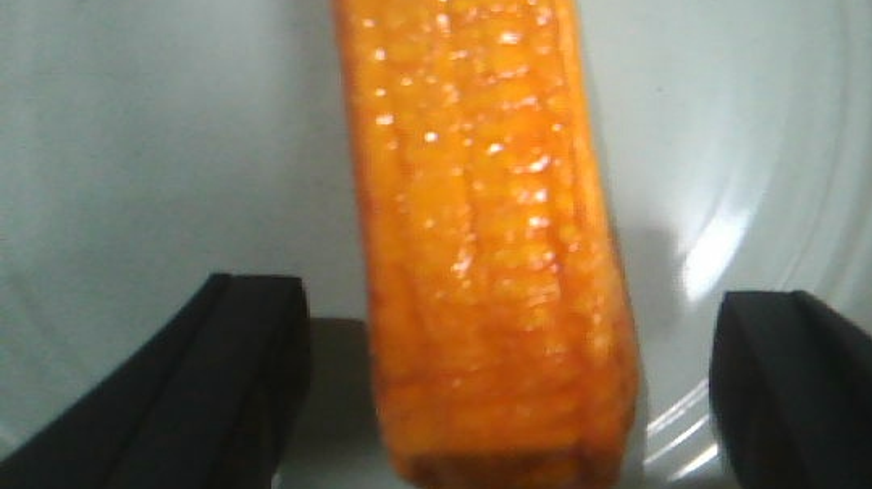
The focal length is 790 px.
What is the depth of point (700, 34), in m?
0.15
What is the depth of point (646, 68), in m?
0.15
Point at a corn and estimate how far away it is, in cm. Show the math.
Pixel: (504, 334)
Edge pixels: (356, 173), (592, 146)
Apparent size = √((592 - 356)² + (173 - 146)²) = 238 px
True size ≈ 3.3 cm
Distance = focal length · true size / apparent size = 790 · 3.3 / 238 = 11.0 cm
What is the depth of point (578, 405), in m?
0.11
